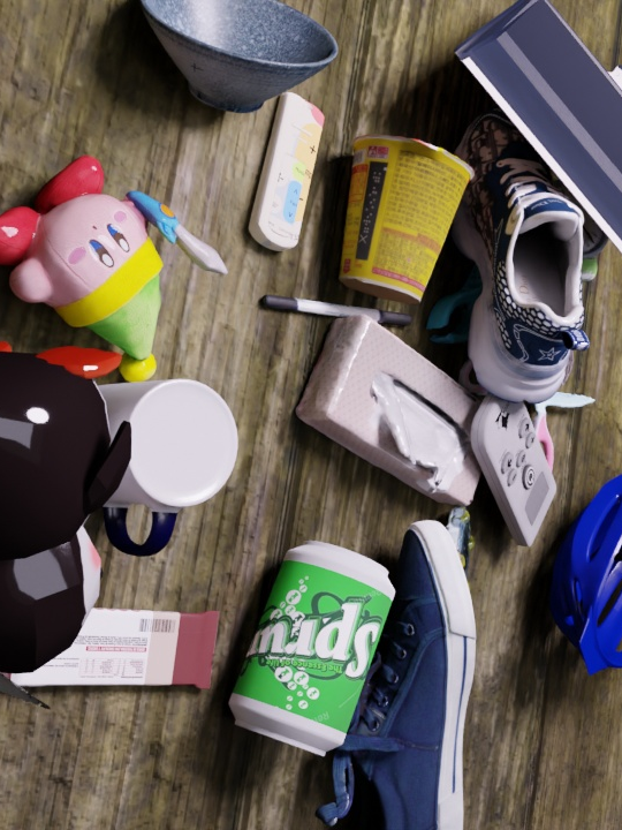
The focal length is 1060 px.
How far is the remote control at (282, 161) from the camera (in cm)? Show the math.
Opposite edges: (302, 96), (268, 249)
Physical size parallel to the image plane ≈ 12.0 cm
Size in pixels = sqrt((302 - 268)^2 + (249 - 96)^2) = 157 px
Distance = focal length * physical size / size in pixels = 1060 * 12.0 / 157 = 81.0 cm
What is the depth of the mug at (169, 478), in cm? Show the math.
Opposite edges: (154, 380), (154, 555)
Physical size parallel to the image plane ≈ 11.3 cm
Size in pixels = 555 - 380 = 175 px
Distance = focal length * physical size / size in pixels = 1060 * 11.3 / 175 = 68.4 cm
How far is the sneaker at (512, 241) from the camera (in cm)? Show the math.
Opposite edges: (501, 115), (514, 403)
Physical size parallel to the image plane ≈ 23.8 cm
Size in pixels = sqrt((514 - 501)^2 + (403 - 115)^2) = 288 px
Distance = focal length * physical size / size in pixels = 1060 * 23.8 / 288 = 87.6 cm
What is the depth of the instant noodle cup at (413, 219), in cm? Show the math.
Opposite edges: (419, 139), (368, 294)
Physical size parallel to the image plane ≈ 12.9 cm
Size in pixels = sqrt((419 - 368)^2 + (294 - 139)^2) = 163 px
Distance = focal length * physical size / size in pixels = 1060 * 12.9 / 163 = 83.9 cm
